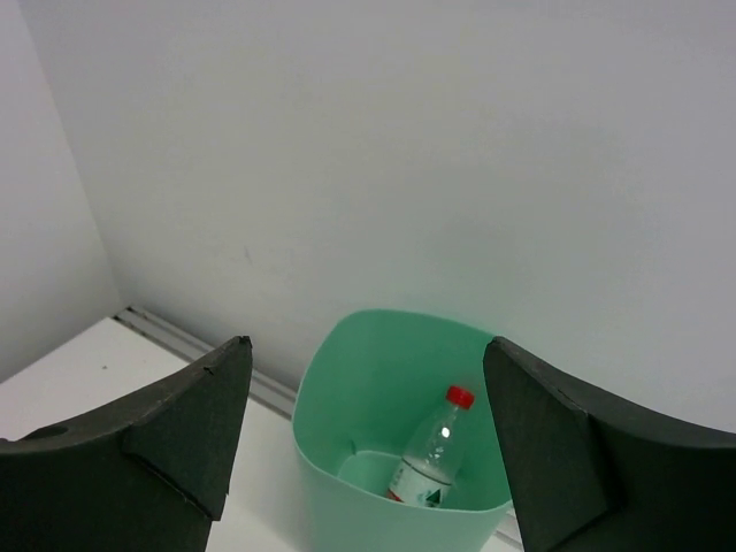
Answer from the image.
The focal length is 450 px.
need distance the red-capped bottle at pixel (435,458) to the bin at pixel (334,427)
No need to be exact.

13 cm

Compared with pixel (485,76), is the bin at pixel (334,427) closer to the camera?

no

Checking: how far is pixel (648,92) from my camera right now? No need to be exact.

33 cm

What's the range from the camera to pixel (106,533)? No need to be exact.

7 cm

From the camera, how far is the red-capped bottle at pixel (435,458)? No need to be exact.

50 cm

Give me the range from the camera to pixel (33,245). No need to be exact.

76 cm

